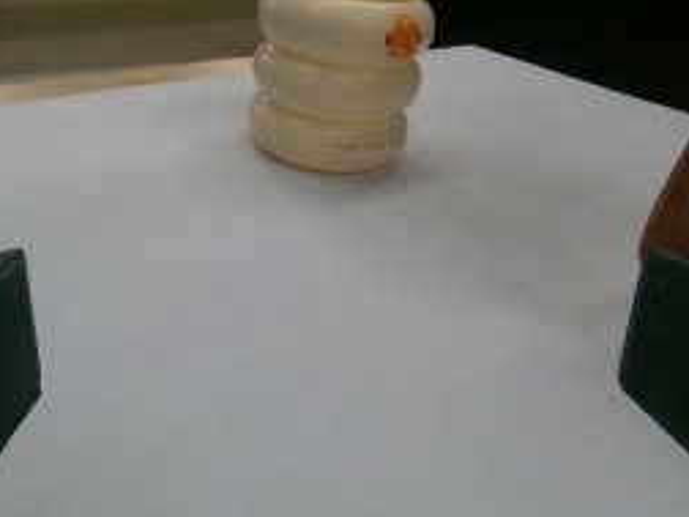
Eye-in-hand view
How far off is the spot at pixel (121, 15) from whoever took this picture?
Somewhere near 151.1 cm.

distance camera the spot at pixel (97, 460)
Its depth is about 16.8 cm.

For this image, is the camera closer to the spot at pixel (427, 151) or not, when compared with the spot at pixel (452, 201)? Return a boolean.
false

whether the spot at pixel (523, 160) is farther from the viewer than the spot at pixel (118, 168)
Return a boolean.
true

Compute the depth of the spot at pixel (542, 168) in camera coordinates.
About 42.3 cm.

